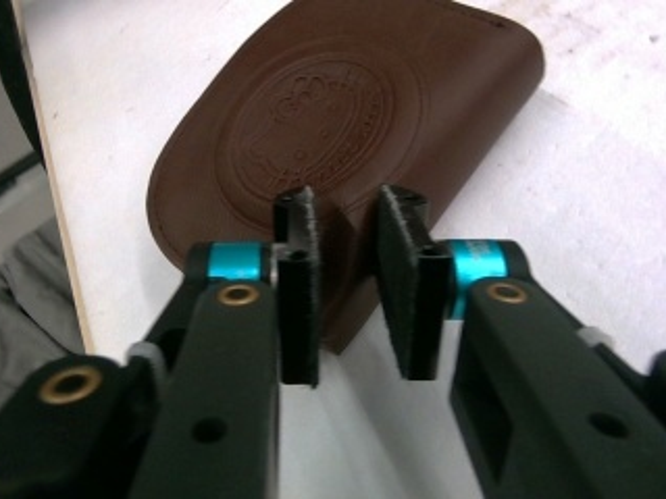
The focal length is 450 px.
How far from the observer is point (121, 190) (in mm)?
183

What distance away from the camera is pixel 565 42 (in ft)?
0.485

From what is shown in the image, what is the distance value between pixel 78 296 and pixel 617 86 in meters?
0.192

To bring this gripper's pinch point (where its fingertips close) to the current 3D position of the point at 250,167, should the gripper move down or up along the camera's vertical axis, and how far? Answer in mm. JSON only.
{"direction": "up", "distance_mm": 29}

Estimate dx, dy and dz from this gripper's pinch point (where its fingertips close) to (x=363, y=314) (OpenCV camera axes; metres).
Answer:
(0.005, 0.010, 0.004)

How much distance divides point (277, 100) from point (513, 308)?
9.7 cm

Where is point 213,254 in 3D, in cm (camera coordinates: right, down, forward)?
(-2.3, 0.1, 8.4)

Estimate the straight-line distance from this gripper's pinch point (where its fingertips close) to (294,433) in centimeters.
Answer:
4.3

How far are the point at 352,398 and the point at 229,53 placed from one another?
16.4 centimetres

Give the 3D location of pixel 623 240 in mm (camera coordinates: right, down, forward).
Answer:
(71, -2, 114)

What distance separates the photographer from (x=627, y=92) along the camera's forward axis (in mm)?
132

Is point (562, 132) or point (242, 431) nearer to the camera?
point (242, 431)

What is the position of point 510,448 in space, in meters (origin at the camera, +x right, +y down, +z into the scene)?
(0.023, 0.026, 0.060)

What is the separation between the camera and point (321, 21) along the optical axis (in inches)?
5.85

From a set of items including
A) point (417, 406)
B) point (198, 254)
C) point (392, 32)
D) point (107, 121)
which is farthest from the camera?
point (107, 121)

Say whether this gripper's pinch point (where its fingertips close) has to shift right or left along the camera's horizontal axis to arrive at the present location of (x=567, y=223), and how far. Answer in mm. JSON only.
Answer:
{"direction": "right", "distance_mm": 57}

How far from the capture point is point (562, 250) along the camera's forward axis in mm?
117

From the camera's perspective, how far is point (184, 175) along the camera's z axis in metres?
0.139

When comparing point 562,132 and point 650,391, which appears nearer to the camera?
point 650,391

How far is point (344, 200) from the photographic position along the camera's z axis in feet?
0.350

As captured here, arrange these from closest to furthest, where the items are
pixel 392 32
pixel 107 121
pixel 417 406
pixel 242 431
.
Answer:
pixel 242 431
pixel 417 406
pixel 392 32
pixel 107 121

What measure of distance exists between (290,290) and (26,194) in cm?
171.6

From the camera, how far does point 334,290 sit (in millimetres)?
102

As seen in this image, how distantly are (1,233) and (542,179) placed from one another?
1.690m

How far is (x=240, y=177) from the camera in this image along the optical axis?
0.411ft
